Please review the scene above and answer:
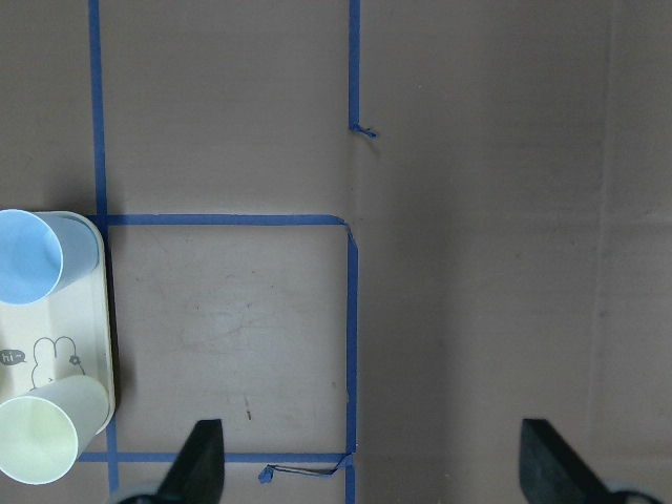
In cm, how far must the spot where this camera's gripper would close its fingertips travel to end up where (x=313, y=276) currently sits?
31.4

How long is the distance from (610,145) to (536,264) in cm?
13.1

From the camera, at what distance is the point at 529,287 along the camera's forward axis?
0.472 m

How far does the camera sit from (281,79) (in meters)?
0.451

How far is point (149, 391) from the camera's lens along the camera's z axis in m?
0.484

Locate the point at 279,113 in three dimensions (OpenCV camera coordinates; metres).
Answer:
(-0.055, -0.131, 0.454)

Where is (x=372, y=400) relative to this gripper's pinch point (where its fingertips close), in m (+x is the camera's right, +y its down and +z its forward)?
(0.021, 0.088, 0.323)

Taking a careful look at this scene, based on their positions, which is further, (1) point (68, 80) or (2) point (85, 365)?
(2) point (85, 365)

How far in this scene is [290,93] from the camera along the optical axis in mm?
452

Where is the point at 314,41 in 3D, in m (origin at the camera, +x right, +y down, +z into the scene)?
(-0.022, -0.196, 0.448)

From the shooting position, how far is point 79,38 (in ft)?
1.467

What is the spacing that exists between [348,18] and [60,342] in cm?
41.6

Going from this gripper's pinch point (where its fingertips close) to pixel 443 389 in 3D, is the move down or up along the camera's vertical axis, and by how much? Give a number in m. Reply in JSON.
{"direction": "down", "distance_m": 0.076}

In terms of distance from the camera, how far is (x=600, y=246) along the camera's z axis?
468 millimetres

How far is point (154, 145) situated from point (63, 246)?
126mm

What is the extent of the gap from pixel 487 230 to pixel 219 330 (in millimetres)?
276

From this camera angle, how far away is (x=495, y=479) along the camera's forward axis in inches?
19.40

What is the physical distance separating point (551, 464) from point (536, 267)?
1.228 ft

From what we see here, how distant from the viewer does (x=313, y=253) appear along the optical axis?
468 mm

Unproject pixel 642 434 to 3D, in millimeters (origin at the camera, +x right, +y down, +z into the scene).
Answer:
(305, 181, 488)

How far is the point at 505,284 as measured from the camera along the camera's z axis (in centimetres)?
47.1

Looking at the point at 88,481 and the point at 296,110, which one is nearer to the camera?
the point at 296,110

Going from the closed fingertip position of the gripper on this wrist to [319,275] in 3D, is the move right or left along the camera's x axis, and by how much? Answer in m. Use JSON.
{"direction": "left", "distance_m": 0.031}

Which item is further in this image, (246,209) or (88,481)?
(88,481)

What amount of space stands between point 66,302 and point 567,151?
502 mm
